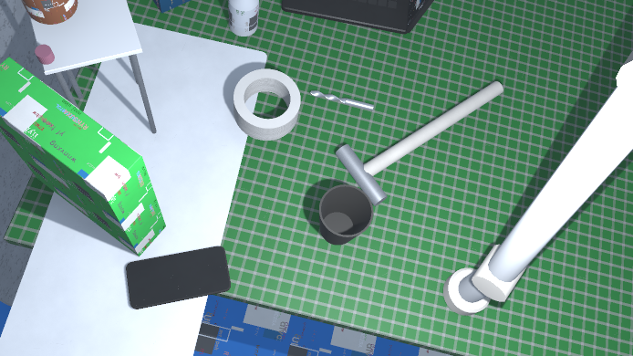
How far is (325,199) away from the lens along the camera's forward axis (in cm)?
96.6

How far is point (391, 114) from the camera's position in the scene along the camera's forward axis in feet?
3.684

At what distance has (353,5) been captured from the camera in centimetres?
118.2

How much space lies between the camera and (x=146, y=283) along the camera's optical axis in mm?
962

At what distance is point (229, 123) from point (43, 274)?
365 millimetres

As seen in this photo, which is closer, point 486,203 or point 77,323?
point 77,323

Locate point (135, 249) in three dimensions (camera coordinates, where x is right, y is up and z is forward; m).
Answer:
(-0.263, -0.104, 0.944)

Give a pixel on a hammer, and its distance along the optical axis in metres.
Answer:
(409, 143), 1.078 metres

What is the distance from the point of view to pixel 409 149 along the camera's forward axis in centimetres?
107.9

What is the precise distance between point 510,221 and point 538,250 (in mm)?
341

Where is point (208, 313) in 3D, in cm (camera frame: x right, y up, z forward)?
(-31.3, -39.3, 188.1)

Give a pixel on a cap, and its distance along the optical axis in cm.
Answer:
[45,54], 77.8 cm

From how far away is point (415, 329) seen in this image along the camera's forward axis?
99.2cm

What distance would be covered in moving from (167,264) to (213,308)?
3.113ft

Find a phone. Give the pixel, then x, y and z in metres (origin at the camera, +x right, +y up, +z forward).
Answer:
(177,277), at (-0.208, -0.148, 0.971)

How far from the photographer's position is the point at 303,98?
3.654ft

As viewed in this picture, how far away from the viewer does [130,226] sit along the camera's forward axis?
86.3 cm

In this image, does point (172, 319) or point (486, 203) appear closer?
point (172, 319)

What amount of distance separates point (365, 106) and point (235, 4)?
0.908 ft
